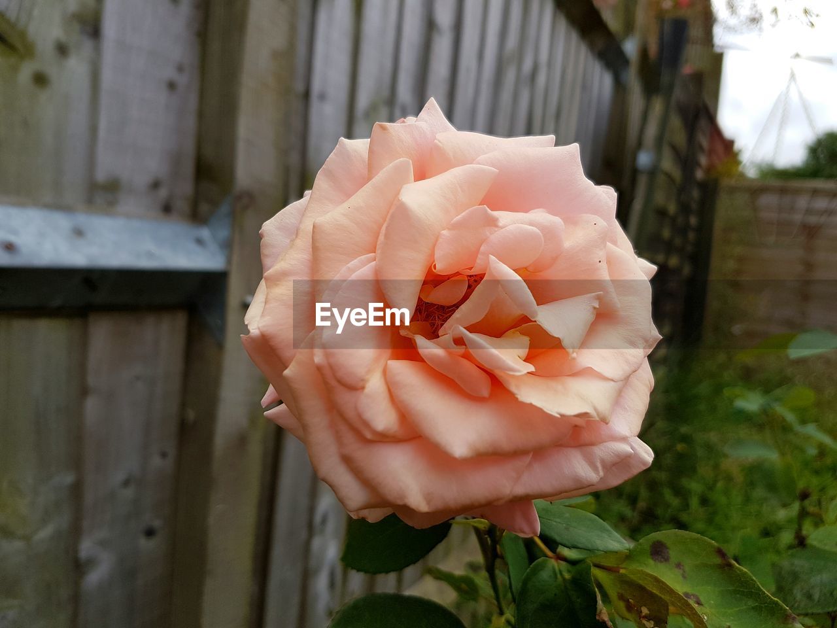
Prompt: Work out which of the rose petal at (471, 415) and the flower stem at (490, 559) is closer to the camera.
Response: The rose petal is closest.

Prompt: Which one is deeper in the image, the pink rose or the green leaf at (388, 544)?
Response: The green leaf is the farther one.

Prompt: Is the pink rose's width bigger than 0.06 m? True or false?
Response: true

